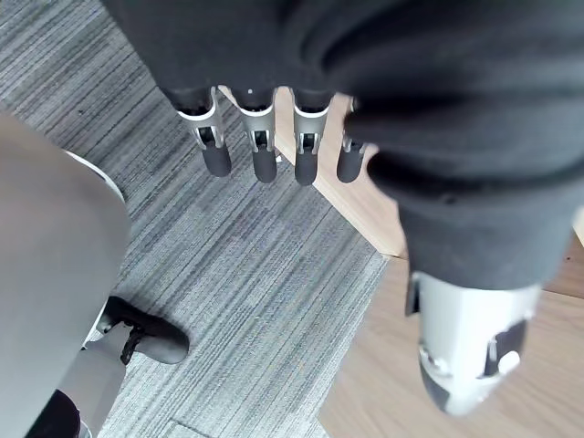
the depth at point column 105, row 402?
[A] 8.2 inches
[B] 13.3 inches
B
I'm wondering how far point column 53, row 42 is from point column 161, row 60.
[A] 76.5 inches
[B] 43.1 inches
[C] 24.3 inches
C
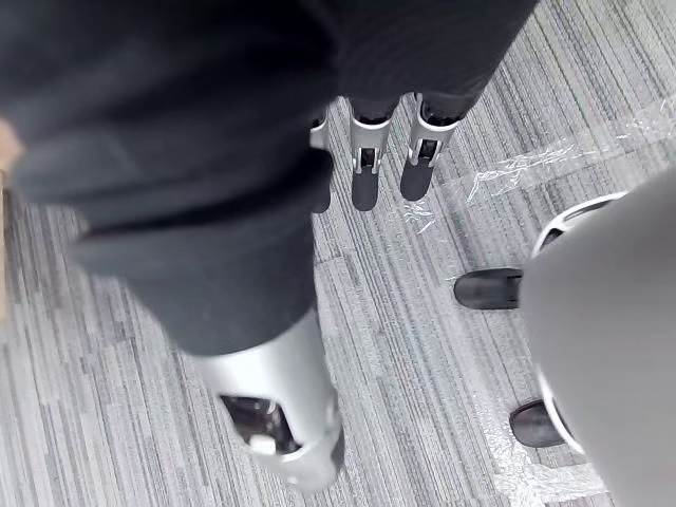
the depth at point column 387, row 344?
[A] 56.5 inches
[B] 36.7 inches
[C] 23.9 inches
C
I'm wondering how far point column 244, row 245 is from point column 424, row 404.
[A] 12.2 inches
[B] 24.5 inches
[C] 49.1 inches
B
